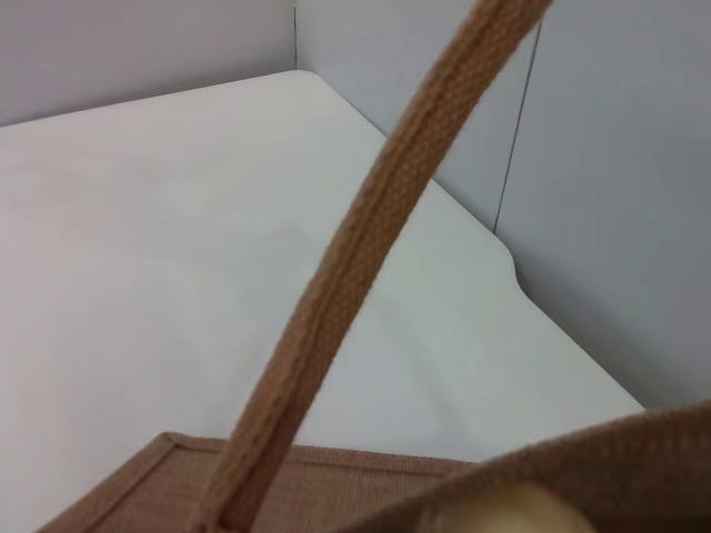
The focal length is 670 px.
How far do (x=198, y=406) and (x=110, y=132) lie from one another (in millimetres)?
396

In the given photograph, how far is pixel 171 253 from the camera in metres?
0.555

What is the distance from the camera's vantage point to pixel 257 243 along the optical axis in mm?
568

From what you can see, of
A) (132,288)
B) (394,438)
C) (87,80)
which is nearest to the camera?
(394,438)

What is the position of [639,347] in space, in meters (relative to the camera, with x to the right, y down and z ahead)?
(0.192, 0.055, 0.472)

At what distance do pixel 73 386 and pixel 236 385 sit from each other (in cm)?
10.5

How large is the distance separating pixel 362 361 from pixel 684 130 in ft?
0.805

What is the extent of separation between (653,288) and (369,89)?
1.289 ft

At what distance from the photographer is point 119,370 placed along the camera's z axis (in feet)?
1.494

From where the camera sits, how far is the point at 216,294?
0.516 metres

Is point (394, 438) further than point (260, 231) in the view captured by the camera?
No

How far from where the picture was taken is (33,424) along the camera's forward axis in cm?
41.9

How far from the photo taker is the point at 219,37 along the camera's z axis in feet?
2.657

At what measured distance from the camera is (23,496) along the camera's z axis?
38.0cm

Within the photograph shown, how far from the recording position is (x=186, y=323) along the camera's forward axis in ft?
1.610

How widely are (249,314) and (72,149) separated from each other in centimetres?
31.7

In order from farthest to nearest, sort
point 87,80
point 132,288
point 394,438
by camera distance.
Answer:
1. point 87,80
2. point 132,288
3. point 394,438

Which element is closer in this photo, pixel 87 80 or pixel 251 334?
pixel 251 334

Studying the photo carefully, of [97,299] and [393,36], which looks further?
[393,36]

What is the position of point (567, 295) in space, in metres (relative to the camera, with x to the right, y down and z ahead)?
(0.159, 0.022, 0.527)

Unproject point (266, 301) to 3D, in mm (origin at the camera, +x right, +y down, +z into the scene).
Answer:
(-74, 25, 510)

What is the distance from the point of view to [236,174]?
0.652m

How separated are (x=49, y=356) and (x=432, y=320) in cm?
26.9
